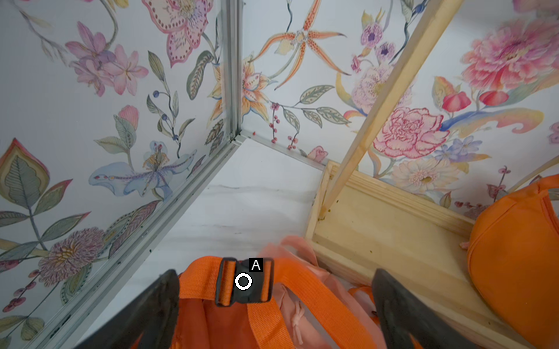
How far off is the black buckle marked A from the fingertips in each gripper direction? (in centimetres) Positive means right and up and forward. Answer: -3.5, -10.4, 7.4
